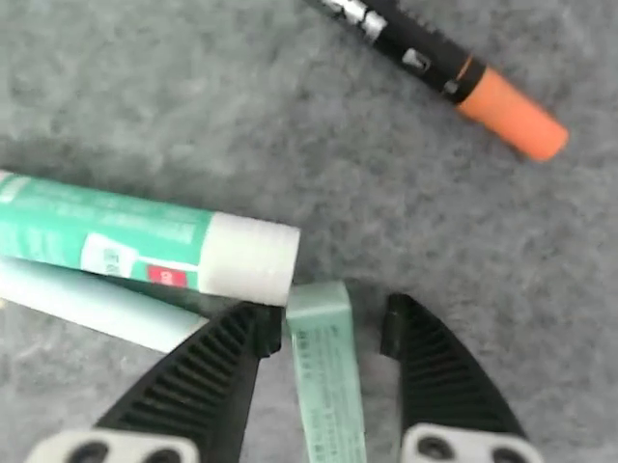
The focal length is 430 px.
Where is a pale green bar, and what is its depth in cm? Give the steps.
Pixel: (326, 386)
Edges: (294, 377), (359, 370)
Span in the image = sqrt((359 - 294)^2 + (377 - 370)^2) = 65 px
True span ≈ 1.7 cm
Depth = focal length * true span / span in the image = 430 * 1.7 / 65 = 11.2 cm
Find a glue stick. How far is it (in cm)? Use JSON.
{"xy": [145, 241], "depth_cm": 10.5}
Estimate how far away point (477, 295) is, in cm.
12.0
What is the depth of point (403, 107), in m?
0.105
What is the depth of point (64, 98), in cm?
10.5
